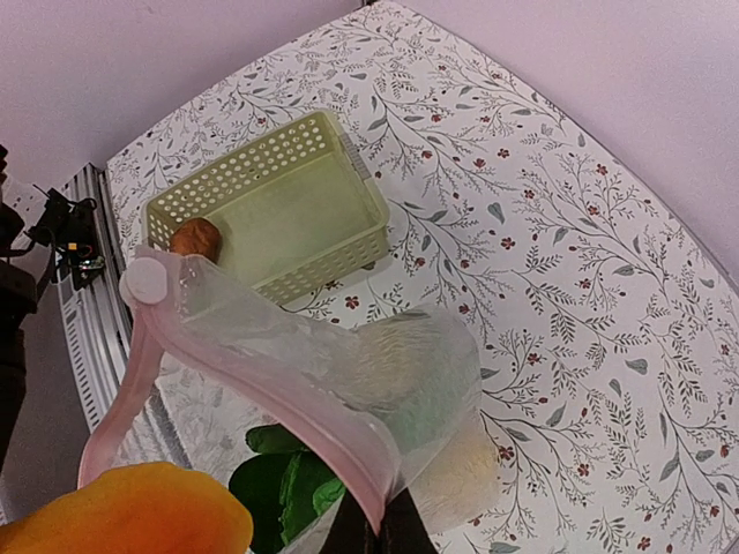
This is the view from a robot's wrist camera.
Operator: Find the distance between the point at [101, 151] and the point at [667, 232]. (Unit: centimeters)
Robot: 104.2 cm
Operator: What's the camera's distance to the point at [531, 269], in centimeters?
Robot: 44.0 cm
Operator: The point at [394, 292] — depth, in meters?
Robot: 0.458 m
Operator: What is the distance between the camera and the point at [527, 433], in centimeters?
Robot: 37.0 cm
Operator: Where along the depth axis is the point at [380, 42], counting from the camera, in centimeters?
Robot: 65.8 cm
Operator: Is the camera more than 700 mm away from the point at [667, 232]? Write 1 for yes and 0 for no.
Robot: 0
